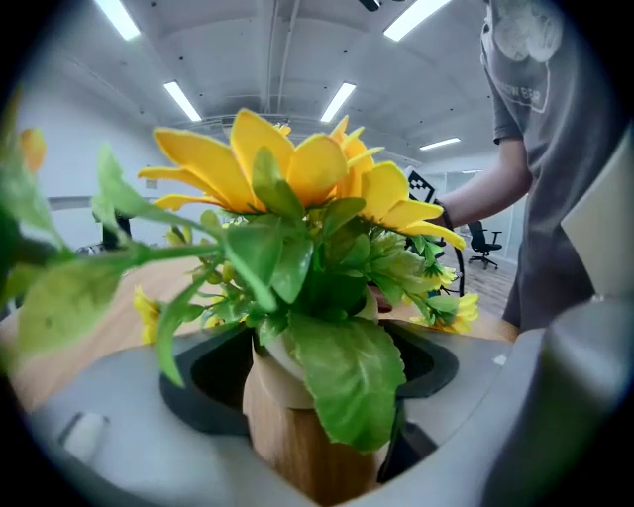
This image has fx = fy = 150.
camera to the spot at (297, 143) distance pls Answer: 342 centimeters
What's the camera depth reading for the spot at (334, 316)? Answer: 7 centimeters
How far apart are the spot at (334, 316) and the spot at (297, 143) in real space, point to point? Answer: 443 centimeters
